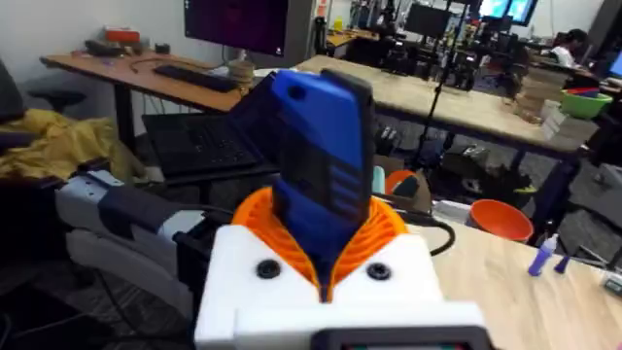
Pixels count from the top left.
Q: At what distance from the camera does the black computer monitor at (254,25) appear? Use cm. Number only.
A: 163.6
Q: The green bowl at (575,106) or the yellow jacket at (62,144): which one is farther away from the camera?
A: green bowl
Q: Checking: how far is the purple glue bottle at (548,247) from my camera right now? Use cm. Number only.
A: 66.5
